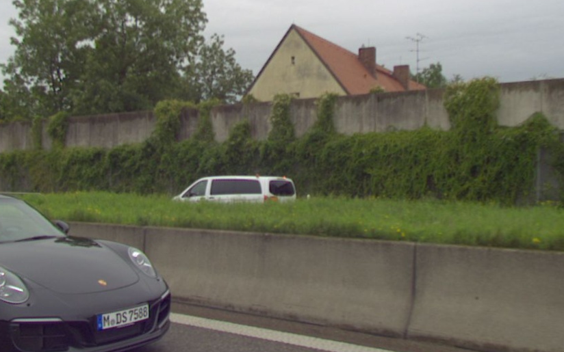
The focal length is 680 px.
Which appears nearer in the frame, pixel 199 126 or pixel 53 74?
pixel 199 126

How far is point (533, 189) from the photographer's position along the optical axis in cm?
3049

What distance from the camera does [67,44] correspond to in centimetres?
4522

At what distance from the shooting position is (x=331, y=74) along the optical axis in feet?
143

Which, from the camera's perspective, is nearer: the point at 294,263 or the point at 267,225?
the point at 294,263

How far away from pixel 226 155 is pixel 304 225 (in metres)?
30.5

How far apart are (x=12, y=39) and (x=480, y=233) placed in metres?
52.6

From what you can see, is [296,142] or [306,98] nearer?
[296,142]

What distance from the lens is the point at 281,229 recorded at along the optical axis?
7.31 metres

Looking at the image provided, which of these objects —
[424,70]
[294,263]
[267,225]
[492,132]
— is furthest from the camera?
[424,70]

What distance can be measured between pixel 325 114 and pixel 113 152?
46.3ft

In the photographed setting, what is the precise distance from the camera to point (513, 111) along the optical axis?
1238 inches

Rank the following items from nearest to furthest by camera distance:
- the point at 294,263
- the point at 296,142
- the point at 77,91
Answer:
the point at 294,263
the point at 296,142
the point at 77,91

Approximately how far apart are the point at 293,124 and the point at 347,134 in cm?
314

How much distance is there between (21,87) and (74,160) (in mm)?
13142

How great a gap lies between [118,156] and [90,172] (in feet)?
8.97

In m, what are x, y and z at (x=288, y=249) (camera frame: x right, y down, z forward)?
(0.05, 0.74, 7.07)

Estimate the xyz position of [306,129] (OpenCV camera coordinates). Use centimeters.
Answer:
(120, -238, 3639)

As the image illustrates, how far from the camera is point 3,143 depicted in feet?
161

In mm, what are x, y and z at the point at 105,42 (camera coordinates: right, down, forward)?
(-12634, -9245, 47496)

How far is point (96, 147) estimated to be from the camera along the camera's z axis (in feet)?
145

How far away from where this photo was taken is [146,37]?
48.4m

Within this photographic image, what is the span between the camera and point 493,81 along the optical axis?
104 ft
